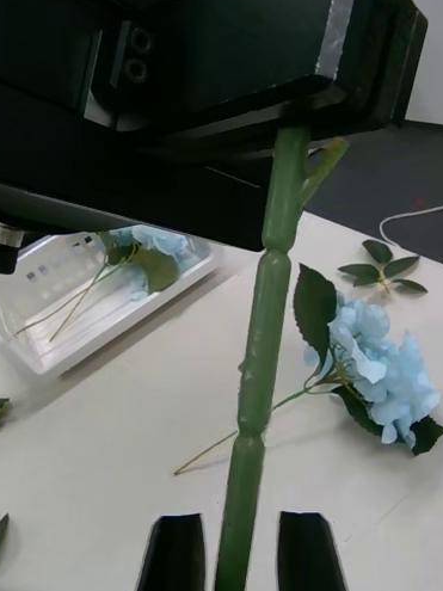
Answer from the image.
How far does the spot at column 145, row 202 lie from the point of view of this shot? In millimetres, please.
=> 119
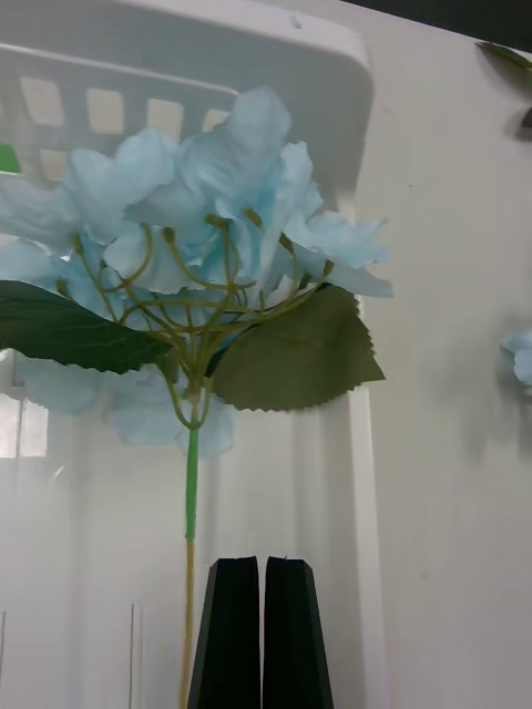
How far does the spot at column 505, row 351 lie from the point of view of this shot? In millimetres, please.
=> 313
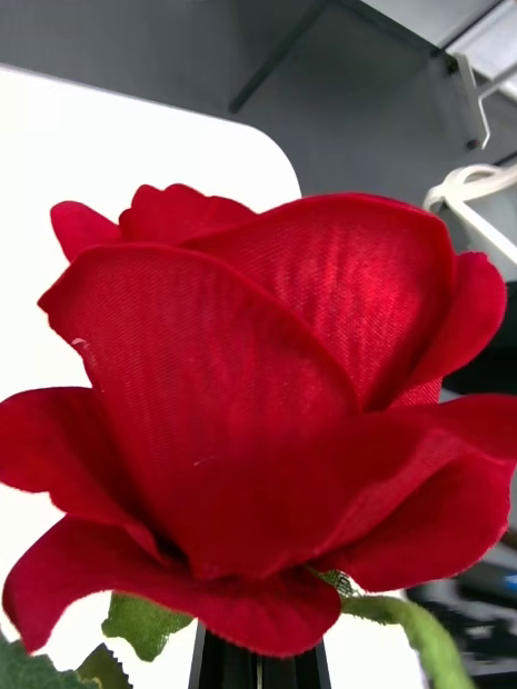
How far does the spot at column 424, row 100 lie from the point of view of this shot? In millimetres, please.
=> 2284
